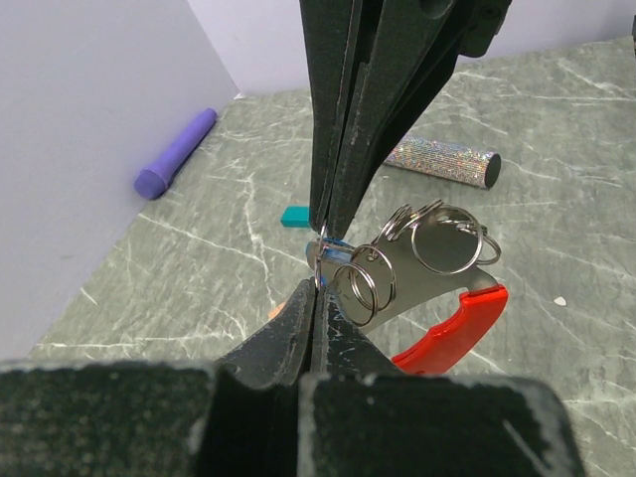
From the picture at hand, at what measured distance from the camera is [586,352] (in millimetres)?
319

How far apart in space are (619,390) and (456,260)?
9.82 inches

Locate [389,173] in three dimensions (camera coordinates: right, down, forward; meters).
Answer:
(0.092, -0.084, 0.551)

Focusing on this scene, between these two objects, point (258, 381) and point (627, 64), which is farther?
point (627, 64)

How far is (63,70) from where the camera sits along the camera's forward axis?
2.057 feet

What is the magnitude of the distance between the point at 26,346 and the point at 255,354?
0.650m

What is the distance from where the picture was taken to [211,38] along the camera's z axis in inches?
33.66

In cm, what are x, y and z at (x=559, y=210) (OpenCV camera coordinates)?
(24.1, -2.8, 41.3)

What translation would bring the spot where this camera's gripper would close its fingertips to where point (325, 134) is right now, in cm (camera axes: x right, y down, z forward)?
(0.1, -4.9, -2.3)

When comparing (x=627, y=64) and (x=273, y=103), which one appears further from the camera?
(x=273, y=103)

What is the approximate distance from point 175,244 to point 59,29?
1.132 feet

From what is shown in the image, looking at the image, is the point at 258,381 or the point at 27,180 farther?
the point at 27,180

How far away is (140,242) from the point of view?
0.667m

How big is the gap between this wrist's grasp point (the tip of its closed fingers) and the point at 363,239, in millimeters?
345

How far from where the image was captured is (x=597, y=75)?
0.524 metres

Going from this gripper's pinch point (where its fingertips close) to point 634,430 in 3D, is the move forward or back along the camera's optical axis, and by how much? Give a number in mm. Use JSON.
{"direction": "forward", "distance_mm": 127}

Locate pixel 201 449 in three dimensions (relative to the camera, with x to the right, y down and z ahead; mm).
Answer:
(-9, 17, 34)

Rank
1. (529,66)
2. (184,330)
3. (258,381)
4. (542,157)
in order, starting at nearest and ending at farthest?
(258,381)
(542,157)
(184,330)
(529,66)

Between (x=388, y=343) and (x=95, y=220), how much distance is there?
512 mm

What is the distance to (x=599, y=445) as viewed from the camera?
10.97 inches

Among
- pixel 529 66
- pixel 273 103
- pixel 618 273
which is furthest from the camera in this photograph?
pixel 273 103

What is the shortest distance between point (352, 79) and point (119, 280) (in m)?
0.593

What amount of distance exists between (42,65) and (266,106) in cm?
35.5

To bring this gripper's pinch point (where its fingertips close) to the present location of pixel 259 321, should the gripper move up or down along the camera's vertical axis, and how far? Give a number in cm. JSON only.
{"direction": "down", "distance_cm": 7.2}

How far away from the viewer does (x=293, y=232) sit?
1.798 ft

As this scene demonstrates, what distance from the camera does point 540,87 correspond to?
551 mm

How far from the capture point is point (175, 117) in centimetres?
79.7
